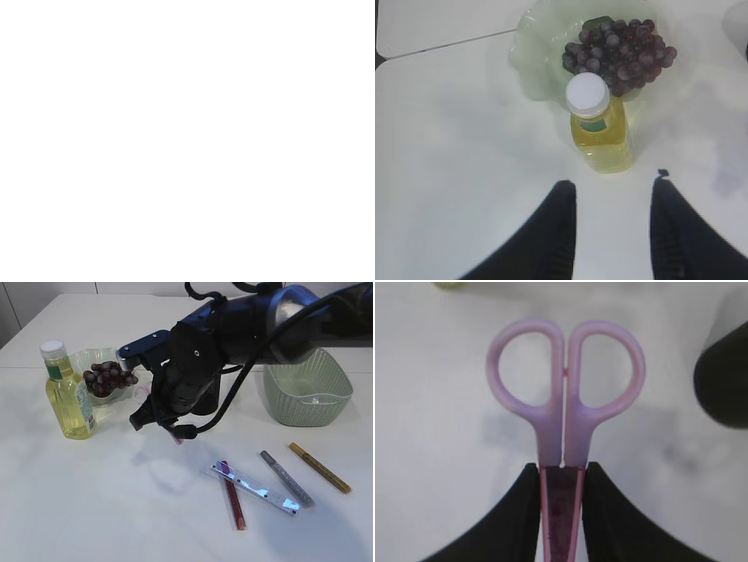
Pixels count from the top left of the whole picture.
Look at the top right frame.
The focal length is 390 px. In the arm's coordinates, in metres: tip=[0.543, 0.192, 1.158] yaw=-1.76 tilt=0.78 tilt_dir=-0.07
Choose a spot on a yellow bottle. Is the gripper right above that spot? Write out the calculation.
Yellow bottle: at (597, 126)
Where the gripper would land: (646, 261)
Offset right in the picture ~ -0.042 m
Offset up in the picture ~ 0.121 m
Picture right, in the arm's axes = (cos(yaw), sin(yaw)) = (cos(-1.76), sin(-1.76)) = (-0.188, -0.982)
Picture up, in the arm's axes = (-sin(yaw), cos(yaw)) = (0.982, -0.188)
Move = offset right * picture right + offset up * picture up = -0.042 * (-0.188, -0.982) + 0.121 * (0.982, -0.188) = (0.127, 0.018) m
Goal = tip + move = (0.543, 0.192) + (0.127, 0.018) = (0.670, 0.210) m
Length of the move = sqrt(0.127**2 + 0.018**2) = 0.128 m
Lined up (within 0.02 m)? 0.128 >= 0.02, so no
